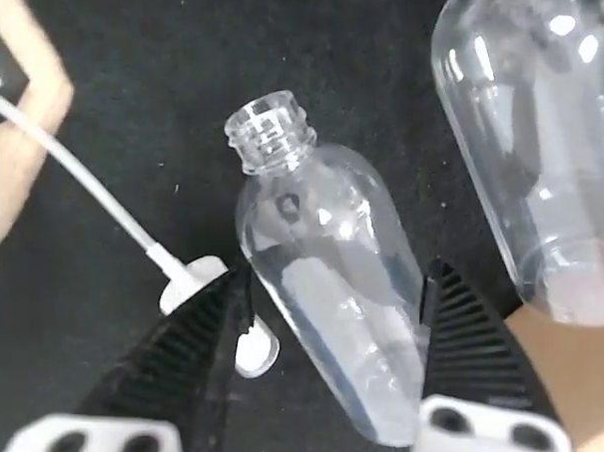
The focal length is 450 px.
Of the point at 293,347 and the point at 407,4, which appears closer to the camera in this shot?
the point at 407,4

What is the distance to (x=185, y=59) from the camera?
0.12 metres

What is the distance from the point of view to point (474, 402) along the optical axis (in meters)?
0.08

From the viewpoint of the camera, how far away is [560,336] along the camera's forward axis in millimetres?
152

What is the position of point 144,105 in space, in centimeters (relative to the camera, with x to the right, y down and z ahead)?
(-4.4, -3.4, 12.5)

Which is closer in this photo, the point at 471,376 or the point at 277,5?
the point at 471,376

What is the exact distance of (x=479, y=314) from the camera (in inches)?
4.15

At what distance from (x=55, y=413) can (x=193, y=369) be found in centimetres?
12.7

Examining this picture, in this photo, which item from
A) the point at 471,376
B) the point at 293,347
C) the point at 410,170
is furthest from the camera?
the point at 293,347

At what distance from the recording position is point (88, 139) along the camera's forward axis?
12.8 cm

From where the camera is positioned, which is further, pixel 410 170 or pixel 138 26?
pixel 410 170

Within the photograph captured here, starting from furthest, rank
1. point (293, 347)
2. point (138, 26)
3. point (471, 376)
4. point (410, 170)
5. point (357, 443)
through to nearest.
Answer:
point (357, 443) → point (293, 347) → point (410, 170) → point (138, 26) → point (471, 376)

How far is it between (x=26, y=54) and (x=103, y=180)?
0.04 m

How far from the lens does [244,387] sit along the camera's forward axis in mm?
190

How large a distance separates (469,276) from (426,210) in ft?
0.12

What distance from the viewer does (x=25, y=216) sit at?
0.452 feet

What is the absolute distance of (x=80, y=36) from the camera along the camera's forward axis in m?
0.11

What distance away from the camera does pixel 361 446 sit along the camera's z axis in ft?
0.73

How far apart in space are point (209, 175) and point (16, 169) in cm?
5.5

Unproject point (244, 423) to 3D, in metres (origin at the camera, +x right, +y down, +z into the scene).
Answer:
(-0.026, 0.087, 0.203)

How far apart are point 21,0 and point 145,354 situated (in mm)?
91

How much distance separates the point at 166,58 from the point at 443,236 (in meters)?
0.11

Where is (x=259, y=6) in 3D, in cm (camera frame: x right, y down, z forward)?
(-1.1, -5.6, 11.6)
